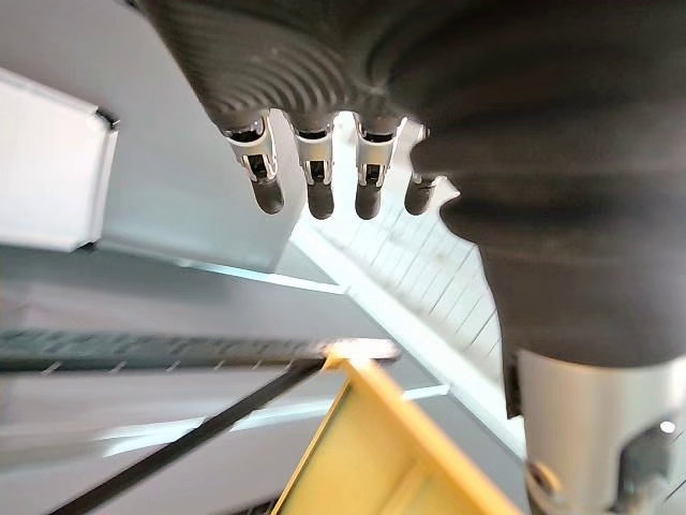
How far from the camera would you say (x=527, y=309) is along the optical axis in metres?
0.062

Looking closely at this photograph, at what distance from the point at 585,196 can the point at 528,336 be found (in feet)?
0.092

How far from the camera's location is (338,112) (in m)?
0.079

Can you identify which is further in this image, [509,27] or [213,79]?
[213,79]

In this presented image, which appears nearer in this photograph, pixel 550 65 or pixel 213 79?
pixel 550 65

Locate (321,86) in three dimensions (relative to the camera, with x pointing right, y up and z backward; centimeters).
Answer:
(-0.7, 3.8, -6.9)

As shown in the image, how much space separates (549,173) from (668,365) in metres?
0.036

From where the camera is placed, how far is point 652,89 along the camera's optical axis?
4.0 cm

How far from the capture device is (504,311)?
0.217 feet

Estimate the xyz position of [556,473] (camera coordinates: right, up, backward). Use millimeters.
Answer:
(38, -39, -61)

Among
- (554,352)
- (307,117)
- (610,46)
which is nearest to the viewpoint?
(610,46)

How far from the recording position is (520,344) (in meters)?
0.066

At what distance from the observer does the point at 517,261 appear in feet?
0.197

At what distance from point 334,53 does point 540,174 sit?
4.1cm

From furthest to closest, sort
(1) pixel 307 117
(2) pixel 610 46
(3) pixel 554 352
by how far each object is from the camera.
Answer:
(1) pixel 307 117
(3) pixel 554 352
(2) pixel 610 46

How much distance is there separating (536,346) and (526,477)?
29 millimetres

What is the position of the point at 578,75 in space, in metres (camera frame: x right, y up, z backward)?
(0.029, 0.025, -0.042)

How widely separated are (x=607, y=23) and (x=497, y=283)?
0.140ft

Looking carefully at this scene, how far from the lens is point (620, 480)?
5.4 centimetres

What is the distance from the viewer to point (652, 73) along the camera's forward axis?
1.55 inches

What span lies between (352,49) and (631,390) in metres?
0.073

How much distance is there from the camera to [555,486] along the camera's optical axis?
0.062 meters

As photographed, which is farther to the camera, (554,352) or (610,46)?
(554,352)
